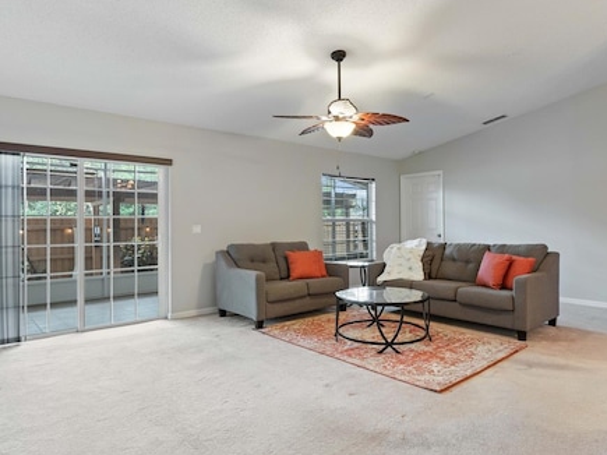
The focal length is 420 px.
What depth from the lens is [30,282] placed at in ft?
14.2

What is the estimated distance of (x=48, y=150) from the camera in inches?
167

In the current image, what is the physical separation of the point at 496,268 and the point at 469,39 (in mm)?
2312

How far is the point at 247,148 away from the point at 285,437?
4.17 m

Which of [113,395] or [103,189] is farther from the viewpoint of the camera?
[103,189]

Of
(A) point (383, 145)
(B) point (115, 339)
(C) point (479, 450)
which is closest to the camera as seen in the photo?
(C) point (479, 450)

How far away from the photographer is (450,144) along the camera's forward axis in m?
7.09

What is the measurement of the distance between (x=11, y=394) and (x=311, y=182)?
14.8 ft

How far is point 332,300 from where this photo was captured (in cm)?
522

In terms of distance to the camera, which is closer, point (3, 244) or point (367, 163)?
point (3, 244)

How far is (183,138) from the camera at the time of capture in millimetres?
5174

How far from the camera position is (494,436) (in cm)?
220

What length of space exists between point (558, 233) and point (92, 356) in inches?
234

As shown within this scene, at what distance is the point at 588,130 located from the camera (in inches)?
217

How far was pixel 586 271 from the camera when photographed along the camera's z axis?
555cm

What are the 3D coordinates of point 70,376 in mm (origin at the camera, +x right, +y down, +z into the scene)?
(-1760, 1125, 3291)

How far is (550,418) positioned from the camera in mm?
2382

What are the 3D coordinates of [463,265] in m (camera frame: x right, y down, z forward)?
(1.97, 0.47, 5.04)

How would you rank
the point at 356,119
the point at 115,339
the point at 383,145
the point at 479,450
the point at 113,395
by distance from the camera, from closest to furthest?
the point at 479,450, the point at 113,395, the point at 356,119, the point at 115,339, the point at 383,145

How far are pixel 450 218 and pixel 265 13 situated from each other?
5128 mm

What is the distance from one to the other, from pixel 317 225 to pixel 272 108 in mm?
2210

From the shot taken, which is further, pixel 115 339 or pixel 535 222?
pixel 535 222

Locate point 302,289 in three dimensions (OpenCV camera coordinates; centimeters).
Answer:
(-1, 72, 486)
